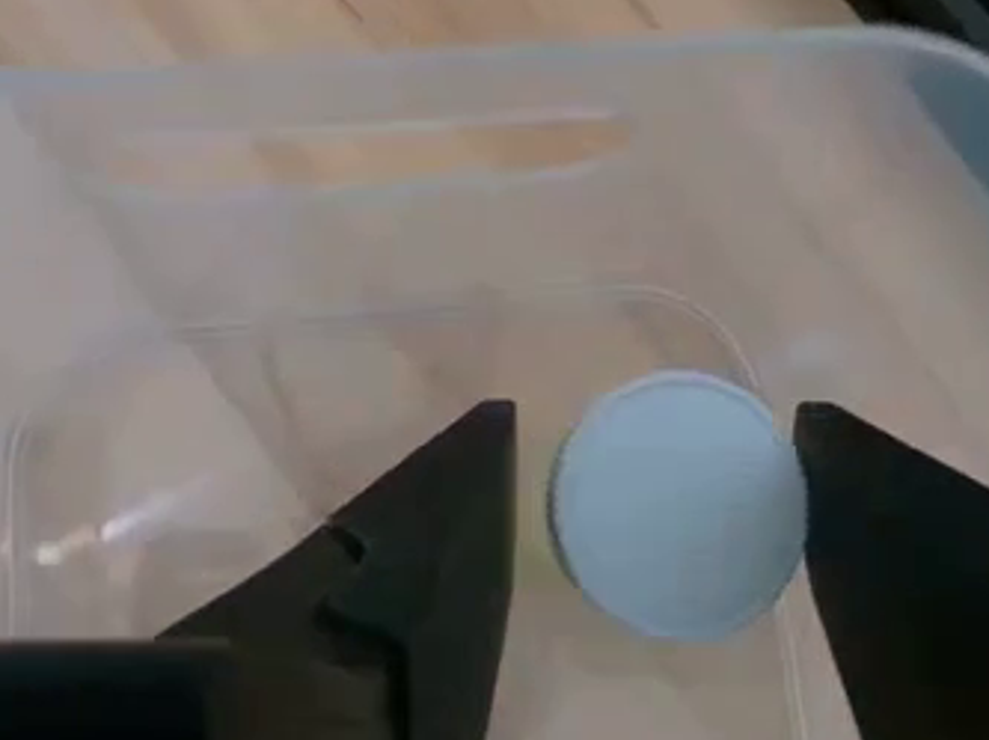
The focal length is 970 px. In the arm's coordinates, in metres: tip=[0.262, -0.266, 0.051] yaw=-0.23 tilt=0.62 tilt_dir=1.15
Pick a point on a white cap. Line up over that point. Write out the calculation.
White cap: at (678, 485)
Spot straight below the gripper: (673, 435)
Gap right in the picture ~ -0.002 m
Gap up in the picture ~ -0.006 m
Picture right, in the arm's axes = (cos(yaw), sin(yaw)) = (cos(-0.23), sin(-0.23)) = (0.974, -0.228)
Picture up, in the arm's axes = (-sin(yaw), cos(yaw)) = (0.228, 0.974)
Move = gap right * picture right + gap up * picture up = -0.002 * (0.974, -0.228) + (-0.006) * (0.228, 0.974) = (-0.003, -0.005) m
New position = tip + move = (0.262, -0.266) + (-0.003, -0.005) = (0.259, -0.271) m
Distance to move = sqrt((-0.003)**2 + (-0.005)**2) = 0.006 m
Lined up already (within 0.02 m)? 0.006 < 0.02, so yes
